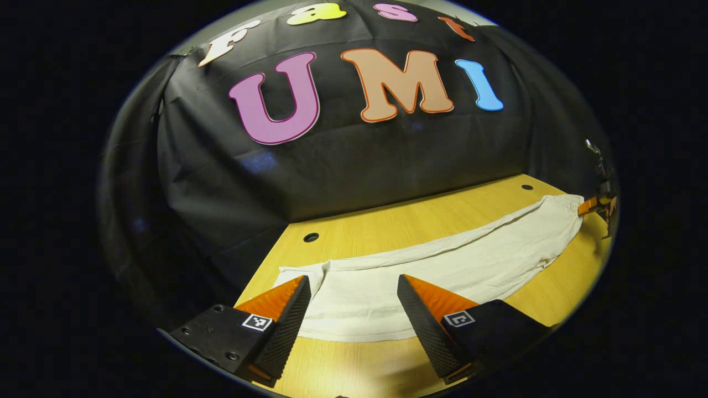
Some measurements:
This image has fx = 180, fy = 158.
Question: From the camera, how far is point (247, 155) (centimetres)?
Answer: 48.0 cm

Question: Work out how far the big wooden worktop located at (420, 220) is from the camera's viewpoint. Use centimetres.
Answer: 48.2 cm

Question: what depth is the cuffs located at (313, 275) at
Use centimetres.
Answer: 35.4 cm

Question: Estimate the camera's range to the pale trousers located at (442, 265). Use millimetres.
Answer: 287 mm

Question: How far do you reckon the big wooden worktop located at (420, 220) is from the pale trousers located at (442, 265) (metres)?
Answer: 0.211 m

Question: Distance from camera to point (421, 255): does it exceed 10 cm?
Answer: yes

